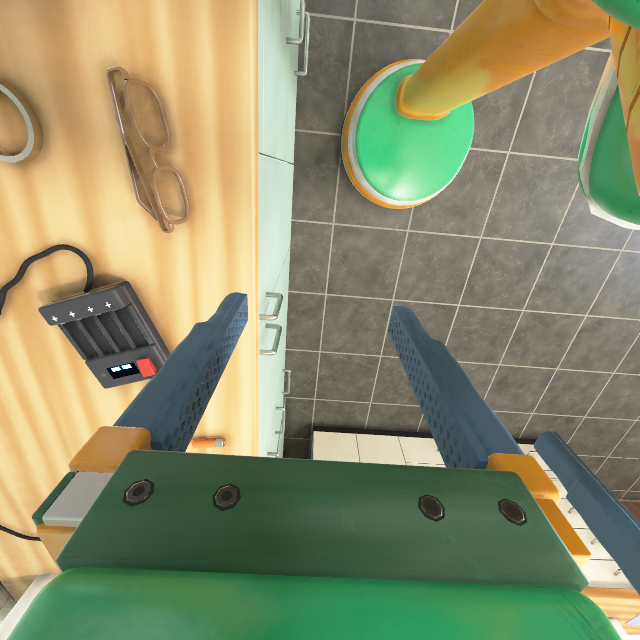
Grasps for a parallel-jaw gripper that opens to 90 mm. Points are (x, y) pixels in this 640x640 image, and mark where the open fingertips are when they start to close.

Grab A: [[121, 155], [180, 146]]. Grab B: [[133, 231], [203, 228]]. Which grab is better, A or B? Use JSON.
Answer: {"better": "A", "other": "off_balance"}

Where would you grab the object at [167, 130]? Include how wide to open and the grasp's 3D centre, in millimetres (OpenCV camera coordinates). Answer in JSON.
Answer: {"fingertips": [[123, 161], [183, 158]], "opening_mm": 59, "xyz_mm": [-165, -159, 292]}

